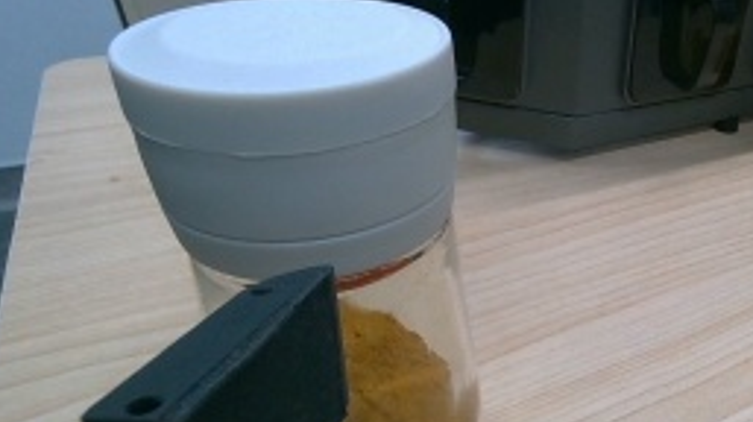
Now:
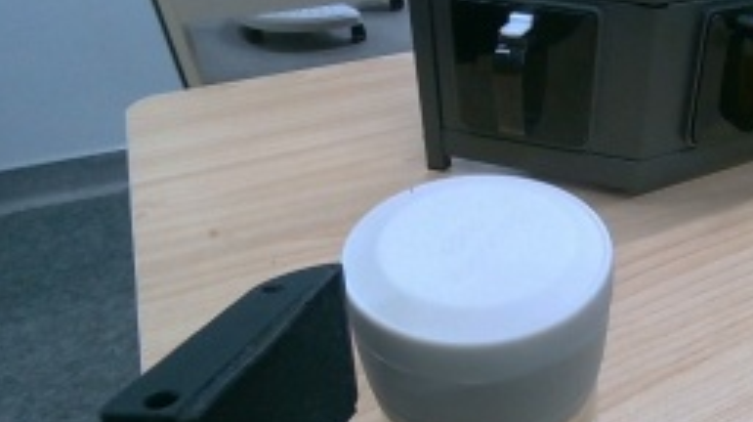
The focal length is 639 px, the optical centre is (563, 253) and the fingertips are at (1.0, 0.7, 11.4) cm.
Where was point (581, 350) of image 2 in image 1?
[416, 127]
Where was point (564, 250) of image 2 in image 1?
[389, 38]
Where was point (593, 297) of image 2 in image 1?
[423, 63]
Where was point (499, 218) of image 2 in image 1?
[325, 20]
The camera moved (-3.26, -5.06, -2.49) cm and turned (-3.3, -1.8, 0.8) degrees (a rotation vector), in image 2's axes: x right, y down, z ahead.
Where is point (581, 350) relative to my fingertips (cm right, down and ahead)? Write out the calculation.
Match in image 1: (416, 127)
Lens distortion: small
Without the rotation = (416, 127) rotated by (3.3, 1.8, -0.8) degrees = (433, 91)
Parallax in y = 91 - 350 = -259 px
Pixels from centre = 91 - 253 = -162 px
Depth = (focal length · move down - pixels from centre · move ahead) / parallax = (639 · (-5.06) - (-162) · (-2.49)) / (-259) = (-3233.34 - 403.38) / (-259) = -3636.72 / (-259) = 14.0 cm
Right of the camera = (x - centre x) · depth / focal length = (581 - 563) · 14.0 / 639 = 0.4 cm
Down from the camera = (y - centre y) · depth / focal length = (350 - 253) · 14.0 / 639 = 2.1 cm
From the fingertips = (right, down, depth) - fingertips = (0.4, 2.1, 14.0) - (1.0, 0.7, 11.4) = (-0.6, 1.4, 2.6) cm
Would the fingertips close on that exact spot? no
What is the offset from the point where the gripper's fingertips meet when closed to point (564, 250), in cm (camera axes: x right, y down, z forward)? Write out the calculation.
Match in image 1: (389, 38)
Lens distortion: small
Without the rotation = (389, 38) rotated by (3.3, 1.8, -0.8) degrees = (404, 1)
Parallax in y = 1 - 250 = -249 px
Pixels from centre = 1 - 253 = -252 px
Depth = (focal length · move down - pixels from centre · move ahead) / parallax = (639 · (-5.06) - (-252) · (-2.49)) / (-249) = (-3233.34 - 627.48) / (-249) = -3860.82 / (-249) = 15.5 cm
Right of the camera = (x - centre x) · depth / focal length = (564 - 563) · 15.5 / 639 = 0.0 cm
Down from the camera = (y - centre y) · depth / focal length = (250 - 253) · 15.5 / 639 = -0.1 cm
From the fingertips = (right, down, depth) - fingertips = (0.0, -0.1, 15.5) - (1.0, 0.7, 11.4) = (-1.0, -0.8, 4.1) cm
Would the fingertips close on that exact spot? no
